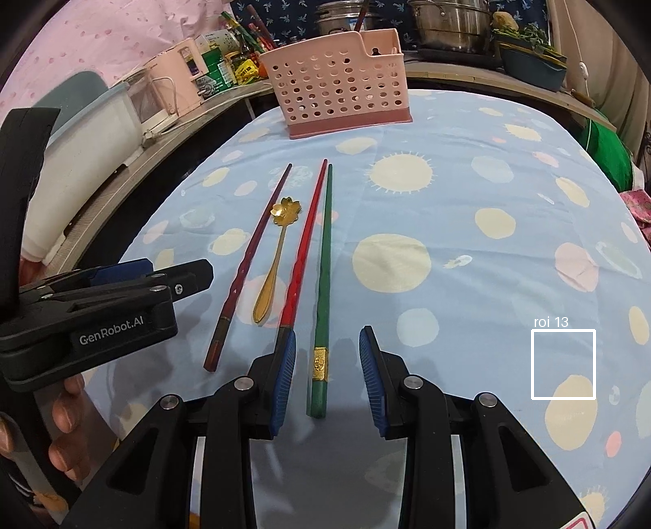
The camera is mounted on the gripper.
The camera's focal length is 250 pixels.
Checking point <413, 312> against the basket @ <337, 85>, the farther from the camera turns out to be the basket @ <337, 85>.
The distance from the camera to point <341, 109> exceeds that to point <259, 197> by 4 cm.
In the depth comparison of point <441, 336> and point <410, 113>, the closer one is point <441, 336>.
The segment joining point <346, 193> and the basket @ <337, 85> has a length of 18 cm.
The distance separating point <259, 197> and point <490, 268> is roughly 23 cm.
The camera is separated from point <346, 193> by 22 cm.
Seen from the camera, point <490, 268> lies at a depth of 14 cm.
